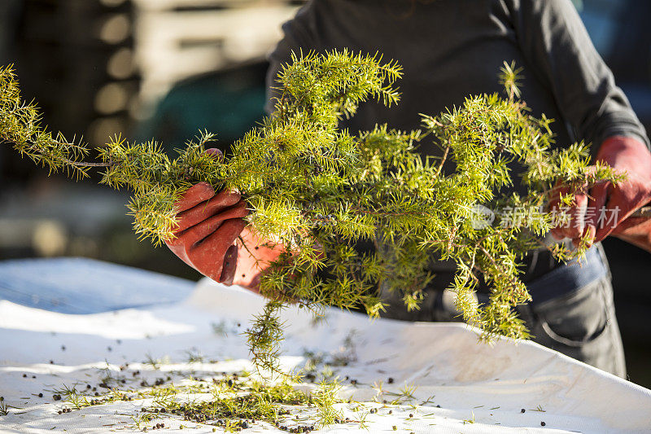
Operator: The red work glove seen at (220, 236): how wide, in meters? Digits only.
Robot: 0.101
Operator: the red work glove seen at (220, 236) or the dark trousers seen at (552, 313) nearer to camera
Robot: red work glove
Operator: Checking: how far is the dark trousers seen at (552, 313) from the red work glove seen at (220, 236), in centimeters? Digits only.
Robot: 61.6
